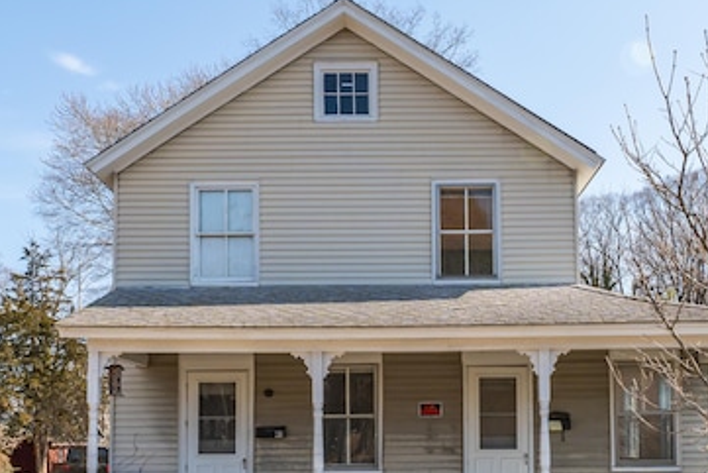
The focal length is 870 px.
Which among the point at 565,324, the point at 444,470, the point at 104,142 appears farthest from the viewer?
the point at 104,142

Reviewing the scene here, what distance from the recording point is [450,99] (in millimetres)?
13013

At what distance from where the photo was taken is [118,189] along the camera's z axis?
13.0m

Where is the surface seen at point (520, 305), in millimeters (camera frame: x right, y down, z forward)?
(2177, 896, 11224)

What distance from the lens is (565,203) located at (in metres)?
12.8

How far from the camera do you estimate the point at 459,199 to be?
12.9 meters

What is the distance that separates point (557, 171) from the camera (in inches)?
506

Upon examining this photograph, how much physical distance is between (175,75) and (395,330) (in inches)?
894

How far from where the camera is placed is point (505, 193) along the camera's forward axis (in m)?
12.8

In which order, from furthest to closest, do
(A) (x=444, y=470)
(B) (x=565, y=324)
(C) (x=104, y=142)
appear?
(C) (x=104, y=142), (A) (x=444, y=470), (B) (x=565, y=324)

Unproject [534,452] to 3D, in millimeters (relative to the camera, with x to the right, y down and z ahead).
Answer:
(2529, 3023, 11964)

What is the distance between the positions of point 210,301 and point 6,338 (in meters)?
19.2

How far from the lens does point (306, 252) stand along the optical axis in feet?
41.9

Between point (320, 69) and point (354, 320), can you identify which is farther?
point (320, 69)

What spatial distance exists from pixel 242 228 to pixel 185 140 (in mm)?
1560

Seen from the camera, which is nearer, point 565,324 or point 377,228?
point 565,324

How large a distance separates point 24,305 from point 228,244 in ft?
59.2

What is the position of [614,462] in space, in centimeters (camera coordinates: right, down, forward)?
(364, 315, 1184)

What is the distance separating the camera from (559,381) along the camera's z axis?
12.1 meters

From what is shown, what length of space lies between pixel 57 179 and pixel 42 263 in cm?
320

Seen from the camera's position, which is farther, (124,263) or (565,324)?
(124,263)

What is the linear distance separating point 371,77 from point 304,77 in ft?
3.26

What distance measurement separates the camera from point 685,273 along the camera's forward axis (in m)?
5.69
